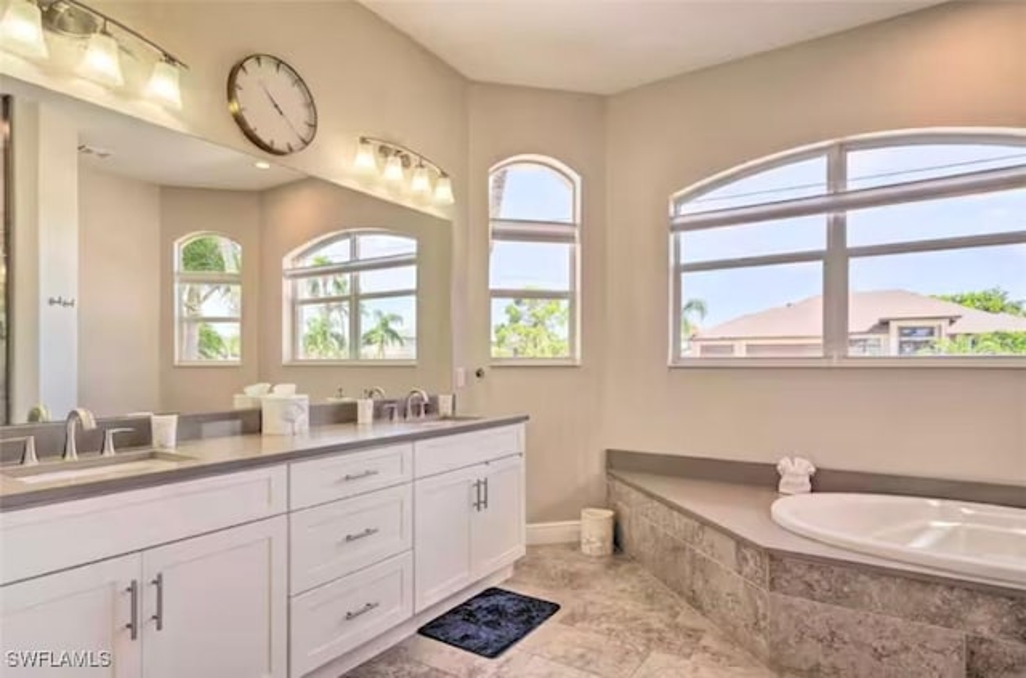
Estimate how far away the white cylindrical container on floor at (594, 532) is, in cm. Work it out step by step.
Endpoints: (596, 507), (596, 557)
Actual size ≈ 31.1 cm
Size in pixels = 557 - 507 = 50 px
Focal length ≈ 570 px
Depth = focal length · actual size / size in pixels = 570 · 31.1 / 50 = 354.5 cm
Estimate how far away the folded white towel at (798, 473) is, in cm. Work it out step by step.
Endpoints: (776, 469), (816, 469)
Actual size ≈ 22.2 cm
Size in pixels = 816 - 776 = 40 px
Depth = focal length · actual size / size in pixels = 570 · 22.2 / 40 = 316.4 cm
